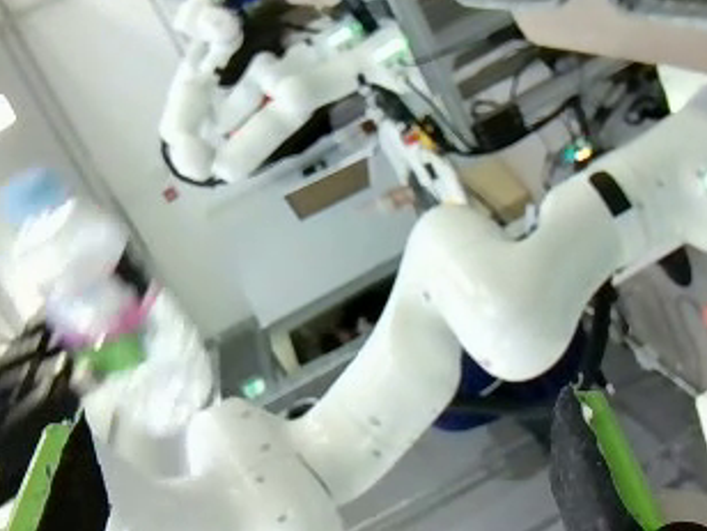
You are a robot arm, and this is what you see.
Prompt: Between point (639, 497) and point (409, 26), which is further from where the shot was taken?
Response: Point (409, 26) sits farther back.

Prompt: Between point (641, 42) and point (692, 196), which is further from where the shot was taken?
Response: Point (692, 196) sits farther back.

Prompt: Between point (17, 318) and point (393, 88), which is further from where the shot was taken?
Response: Point (17, 318) sits farther back.

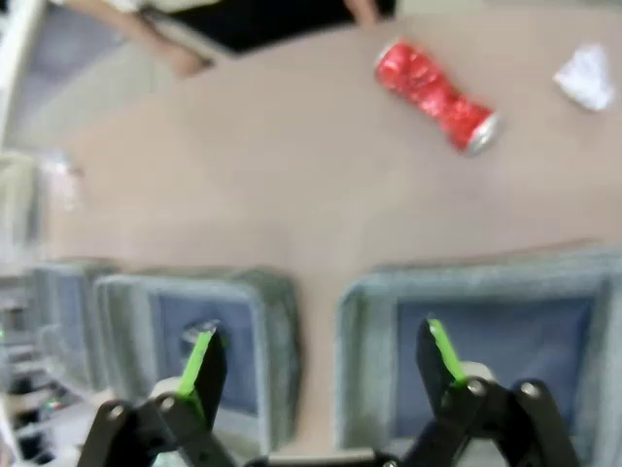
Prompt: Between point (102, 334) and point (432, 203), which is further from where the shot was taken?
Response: Point (102, 334) sits farther back.

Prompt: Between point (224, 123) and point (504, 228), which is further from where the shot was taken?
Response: Point (224, 123) sits farther back.

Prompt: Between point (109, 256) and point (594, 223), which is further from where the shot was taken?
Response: Point (109, 256) sits farther back.

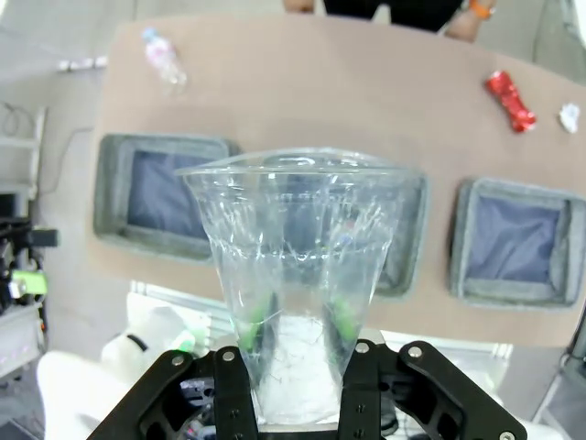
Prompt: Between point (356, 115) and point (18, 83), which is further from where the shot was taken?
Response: Point (18, 83) sits farther back.

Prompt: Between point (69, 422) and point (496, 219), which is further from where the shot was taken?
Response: Point (496, 219) sits farther back.

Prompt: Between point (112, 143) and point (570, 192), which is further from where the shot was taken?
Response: Point (112, 143) sits farther back.

